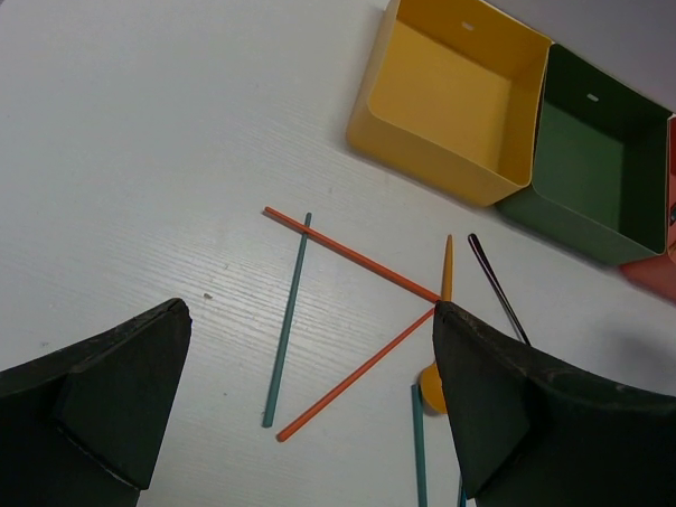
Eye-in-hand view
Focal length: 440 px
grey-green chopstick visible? yes
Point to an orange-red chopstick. x=350, y=254
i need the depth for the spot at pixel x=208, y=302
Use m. 0.355 metres
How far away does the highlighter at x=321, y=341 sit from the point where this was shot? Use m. I can't answer that: there isn't a highlighter in the photo.
